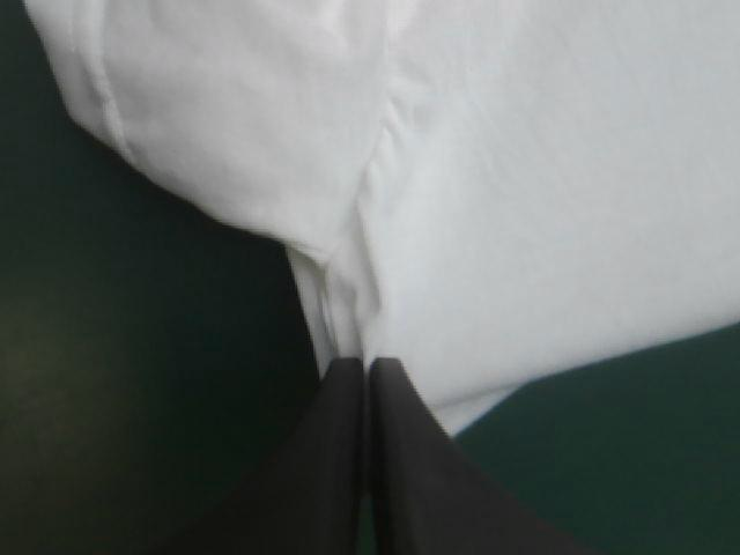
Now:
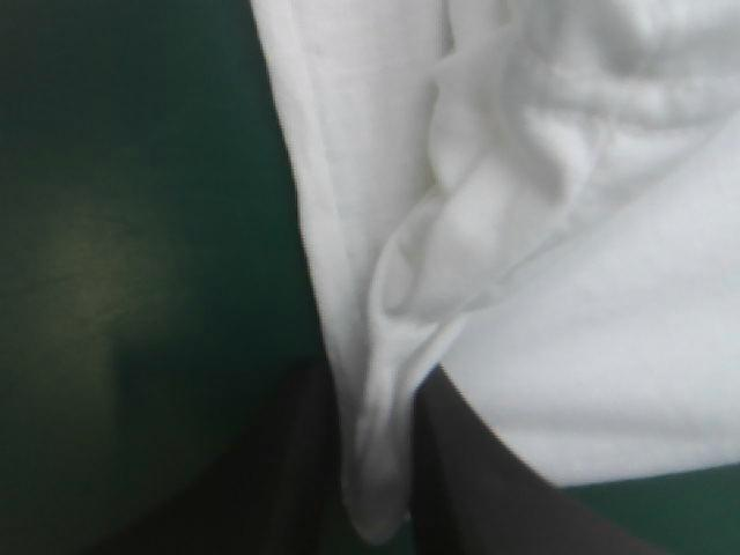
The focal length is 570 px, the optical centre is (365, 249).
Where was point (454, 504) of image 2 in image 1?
on the gripper
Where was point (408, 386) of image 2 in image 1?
moved
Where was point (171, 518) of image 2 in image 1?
on the gripper
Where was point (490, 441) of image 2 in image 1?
on the gripper
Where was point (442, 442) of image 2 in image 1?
on the gripper
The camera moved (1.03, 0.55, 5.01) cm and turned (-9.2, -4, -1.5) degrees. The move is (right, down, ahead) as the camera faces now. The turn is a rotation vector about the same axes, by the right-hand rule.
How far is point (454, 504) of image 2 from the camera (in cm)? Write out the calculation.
Same point in image 1: it moves with the camera, so can't triangulate
Estimated depth ≈ 6.8 cm
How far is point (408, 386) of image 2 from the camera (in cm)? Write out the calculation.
Same point in image 1: it moved, so can't triangulate
Estimated depth ≈ 10.0 cm
